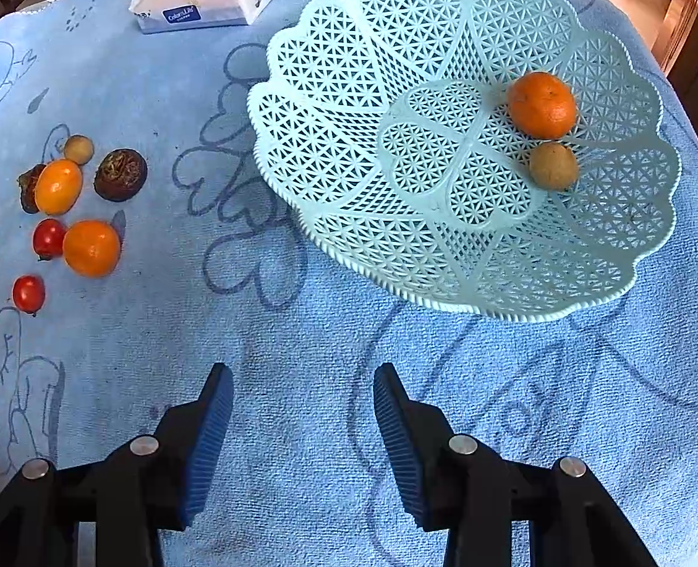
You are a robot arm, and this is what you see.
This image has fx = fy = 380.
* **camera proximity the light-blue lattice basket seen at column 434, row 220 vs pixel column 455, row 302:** Pixel column 455, row 302
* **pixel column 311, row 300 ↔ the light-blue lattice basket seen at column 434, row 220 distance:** 0.07 m
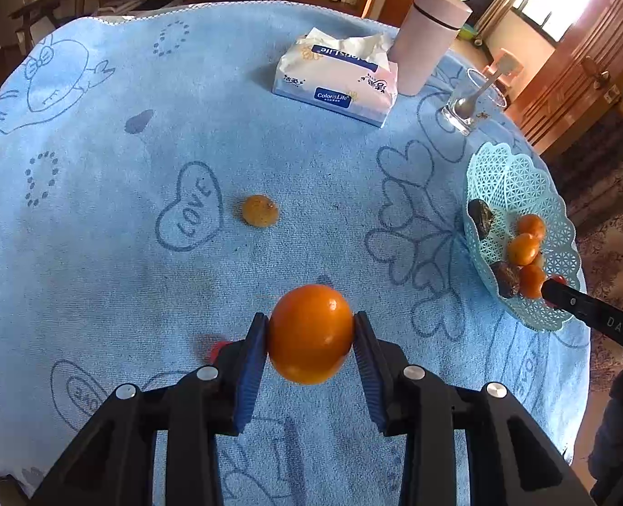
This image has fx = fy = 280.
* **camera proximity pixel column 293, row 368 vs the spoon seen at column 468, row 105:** Pixel column 293, row 368
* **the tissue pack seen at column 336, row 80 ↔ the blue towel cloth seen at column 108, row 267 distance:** 0.27 m
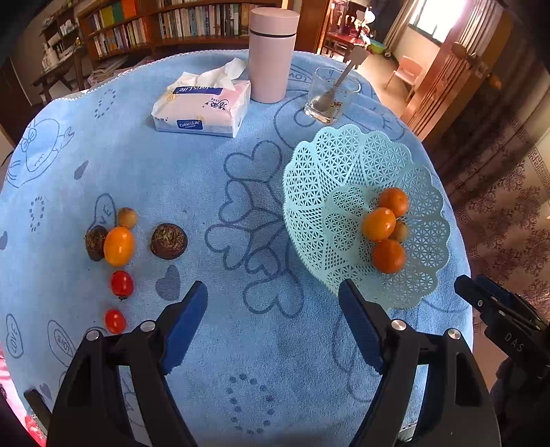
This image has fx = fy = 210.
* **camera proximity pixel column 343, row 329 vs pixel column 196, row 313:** Pixel column 196, row 313
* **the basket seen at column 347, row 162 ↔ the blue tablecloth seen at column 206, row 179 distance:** 0.18 m
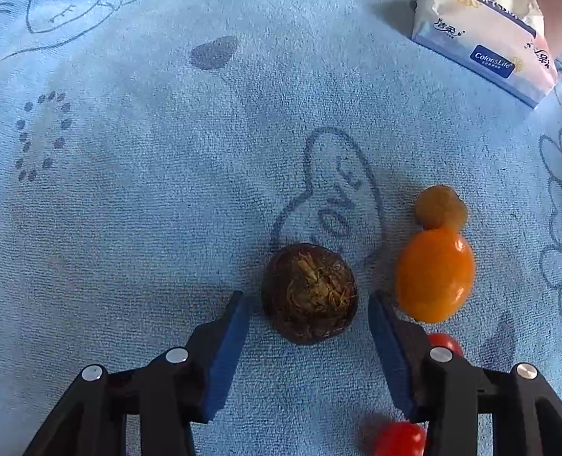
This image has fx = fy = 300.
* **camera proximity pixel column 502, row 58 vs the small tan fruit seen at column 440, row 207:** The small tan fruit seen at column 440, row 207
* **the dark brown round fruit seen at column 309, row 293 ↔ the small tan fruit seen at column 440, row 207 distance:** 0.08 m
